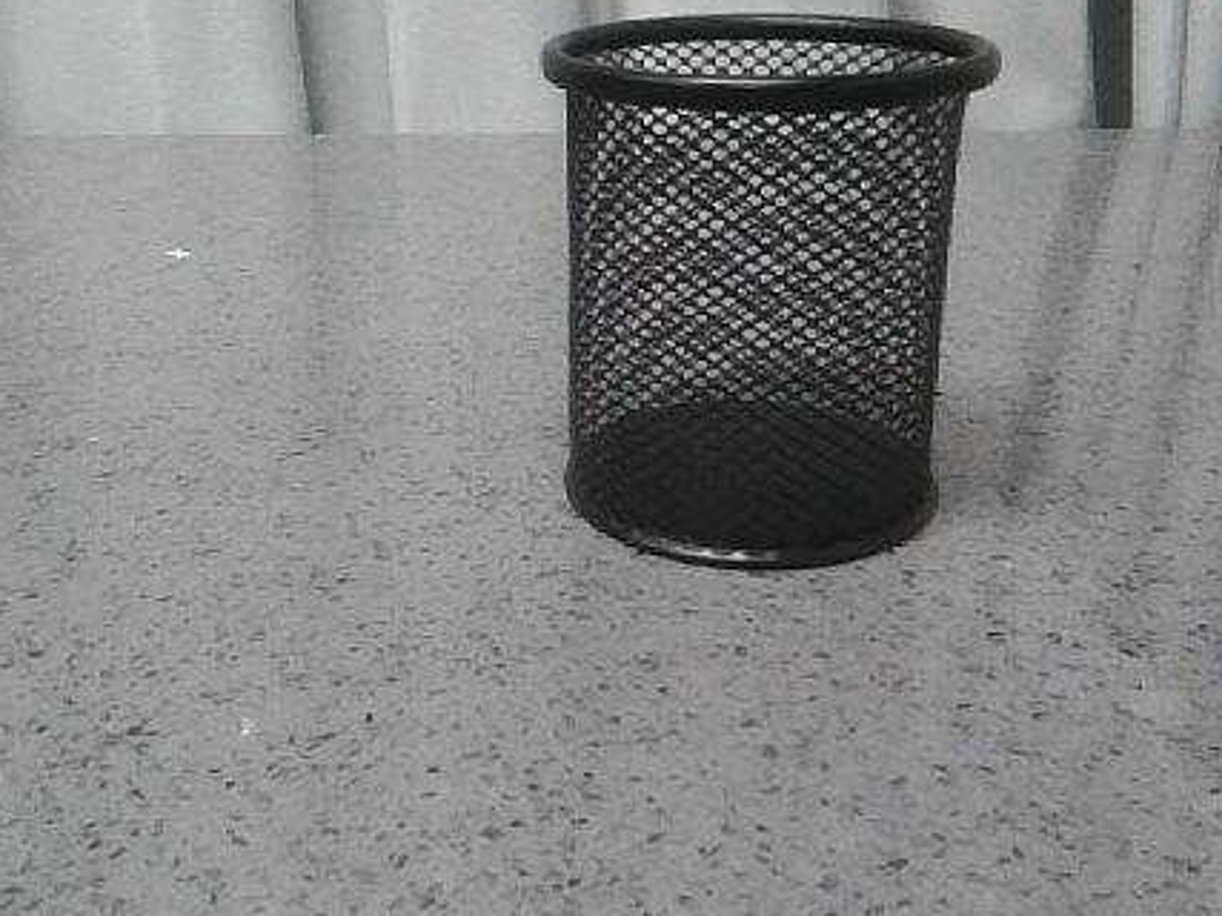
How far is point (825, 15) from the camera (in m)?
0.644
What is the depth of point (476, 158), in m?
0.680
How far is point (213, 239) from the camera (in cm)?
68.5
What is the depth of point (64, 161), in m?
0.711
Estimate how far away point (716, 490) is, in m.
0.276
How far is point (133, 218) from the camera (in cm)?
73.0
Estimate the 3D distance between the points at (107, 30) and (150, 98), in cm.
3.7
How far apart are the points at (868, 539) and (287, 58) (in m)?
0.477
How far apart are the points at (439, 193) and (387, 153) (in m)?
0.051
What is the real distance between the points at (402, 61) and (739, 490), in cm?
45.3
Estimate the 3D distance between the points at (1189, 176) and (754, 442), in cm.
52.1
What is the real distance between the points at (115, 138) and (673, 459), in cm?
52.5
